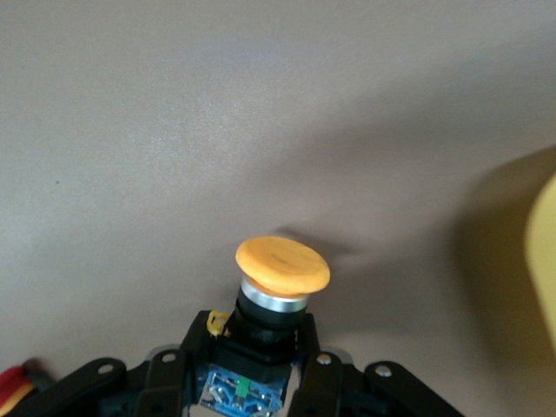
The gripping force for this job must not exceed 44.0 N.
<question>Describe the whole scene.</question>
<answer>A black gripper at the bottom of the view holds a push-button-like part with an orange-yellow mushroom-shaped top, a silver ring and a clear bluish lower section. Behind it is a plain, pale grey surface with soft shadows. Part of a pale yellow object shows at the right edge, and something red and yellow shows at the lower left.</answer>
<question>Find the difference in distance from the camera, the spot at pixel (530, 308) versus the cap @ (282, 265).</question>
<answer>Around 2 centimetres, I think.</answer>
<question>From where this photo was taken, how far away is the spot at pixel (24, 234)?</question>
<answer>About 20 centimetres.</answer>
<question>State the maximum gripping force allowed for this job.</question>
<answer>The maximum gripping force allowed is 44.0 N.</answer>
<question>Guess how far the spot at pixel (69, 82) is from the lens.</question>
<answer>Depth: 17 centimetres.</answer>
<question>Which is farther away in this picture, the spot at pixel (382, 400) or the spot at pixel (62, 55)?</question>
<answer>The spot at pixel (62, 55), it's more distant.</answer>
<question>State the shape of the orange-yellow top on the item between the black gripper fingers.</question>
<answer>Round, like a mushroom cap.</answer>
